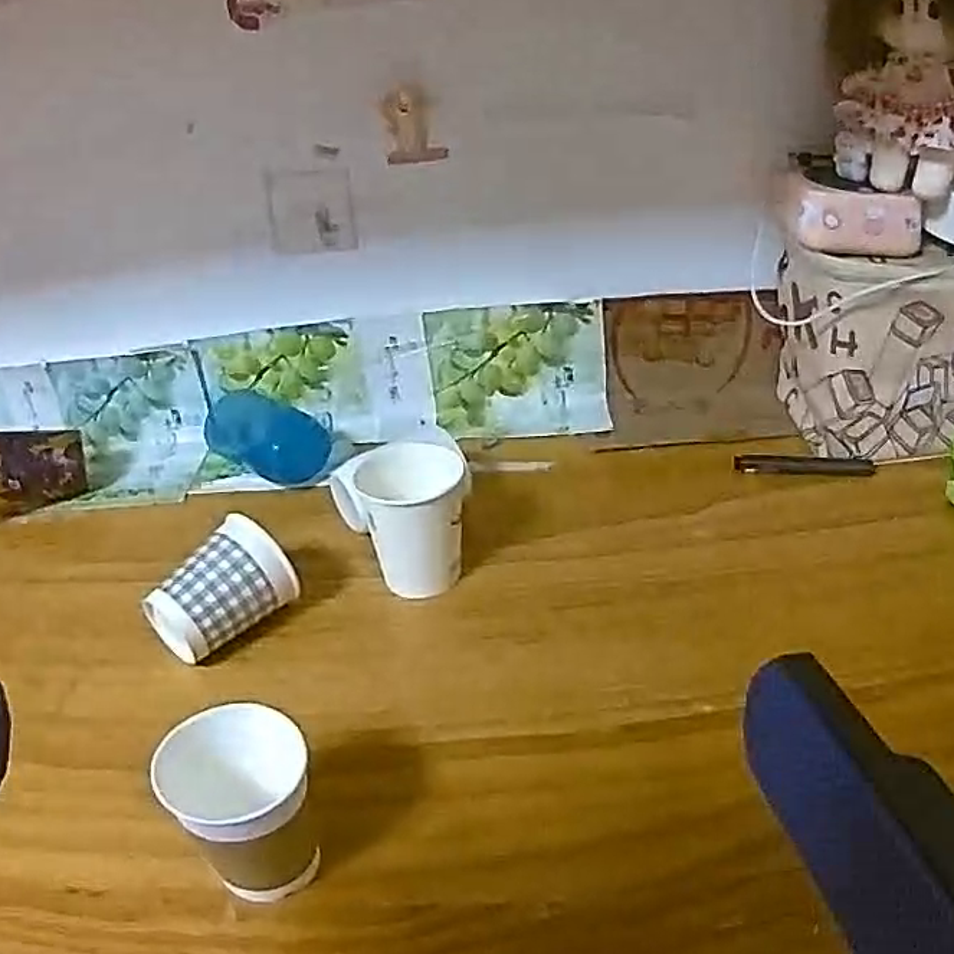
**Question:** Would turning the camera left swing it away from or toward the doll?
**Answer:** Away from

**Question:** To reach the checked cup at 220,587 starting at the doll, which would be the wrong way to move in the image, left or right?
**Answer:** Right

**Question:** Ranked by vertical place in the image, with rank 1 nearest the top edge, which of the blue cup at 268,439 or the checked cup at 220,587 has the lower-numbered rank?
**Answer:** The blue cup

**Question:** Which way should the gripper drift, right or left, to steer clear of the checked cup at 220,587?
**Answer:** Right

